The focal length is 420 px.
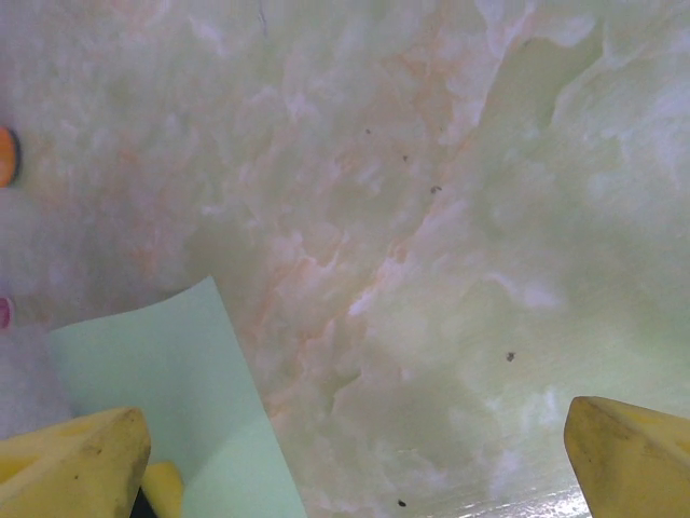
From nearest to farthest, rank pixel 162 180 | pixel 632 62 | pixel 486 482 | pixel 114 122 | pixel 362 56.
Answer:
pixel 632 62, pixel 486 482, pixel 362 56, pixel 162 180, pixel 114 122

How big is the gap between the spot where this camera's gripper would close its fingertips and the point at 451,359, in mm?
89

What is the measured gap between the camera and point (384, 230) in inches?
7.31

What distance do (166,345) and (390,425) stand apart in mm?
156

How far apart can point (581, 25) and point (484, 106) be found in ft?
0.13

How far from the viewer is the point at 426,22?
17.2cm

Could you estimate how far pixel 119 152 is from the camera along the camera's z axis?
0.28m

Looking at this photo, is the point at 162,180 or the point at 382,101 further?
the point at 162,180

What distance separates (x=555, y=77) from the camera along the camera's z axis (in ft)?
0.49

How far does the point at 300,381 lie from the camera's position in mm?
212

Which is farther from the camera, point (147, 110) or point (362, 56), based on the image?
point (147, 110)

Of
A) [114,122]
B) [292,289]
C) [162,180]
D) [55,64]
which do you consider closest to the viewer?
[292,289]

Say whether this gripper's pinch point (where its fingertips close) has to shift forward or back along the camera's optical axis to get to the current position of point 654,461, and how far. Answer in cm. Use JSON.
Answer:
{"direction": "back", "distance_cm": 2.5}

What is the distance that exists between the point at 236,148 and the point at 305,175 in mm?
50

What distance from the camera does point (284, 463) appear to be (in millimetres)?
219

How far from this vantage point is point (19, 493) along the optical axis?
6.1 centimetres

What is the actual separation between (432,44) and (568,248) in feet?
0.32

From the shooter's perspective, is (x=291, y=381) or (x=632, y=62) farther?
(x=291, y=381)

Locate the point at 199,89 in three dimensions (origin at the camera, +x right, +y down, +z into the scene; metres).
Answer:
(-0.085, -0.098, 0.241)

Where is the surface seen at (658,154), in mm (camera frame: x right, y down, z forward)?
(101, -34, 135)

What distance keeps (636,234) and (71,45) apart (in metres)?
0.38

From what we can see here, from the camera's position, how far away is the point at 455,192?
169 mm

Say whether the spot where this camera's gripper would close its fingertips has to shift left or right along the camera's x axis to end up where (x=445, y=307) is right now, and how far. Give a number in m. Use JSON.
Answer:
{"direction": "right", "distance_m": 0.038}

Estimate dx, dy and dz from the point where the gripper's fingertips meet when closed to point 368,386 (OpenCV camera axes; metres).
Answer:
(0.007, 0.022, 0.099)

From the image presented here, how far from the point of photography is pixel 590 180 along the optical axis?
145mm

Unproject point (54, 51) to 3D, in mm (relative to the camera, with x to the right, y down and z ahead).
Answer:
(-226, -161, 320)

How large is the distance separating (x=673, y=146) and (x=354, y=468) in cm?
18.1
